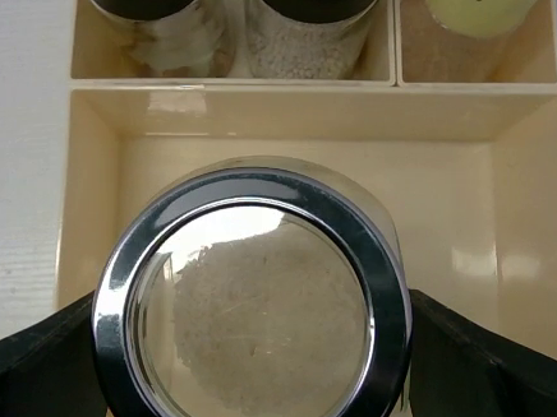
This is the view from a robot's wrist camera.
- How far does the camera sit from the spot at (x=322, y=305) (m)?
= 0.108
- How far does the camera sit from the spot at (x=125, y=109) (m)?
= 0.245
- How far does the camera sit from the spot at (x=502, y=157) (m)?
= 0.281
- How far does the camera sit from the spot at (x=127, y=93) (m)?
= 0.226
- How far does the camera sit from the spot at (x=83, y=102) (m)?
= 0.233
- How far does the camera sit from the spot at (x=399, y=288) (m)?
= 0.105
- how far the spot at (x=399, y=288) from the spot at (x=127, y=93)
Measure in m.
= 0.168
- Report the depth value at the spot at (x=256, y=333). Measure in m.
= 0.109
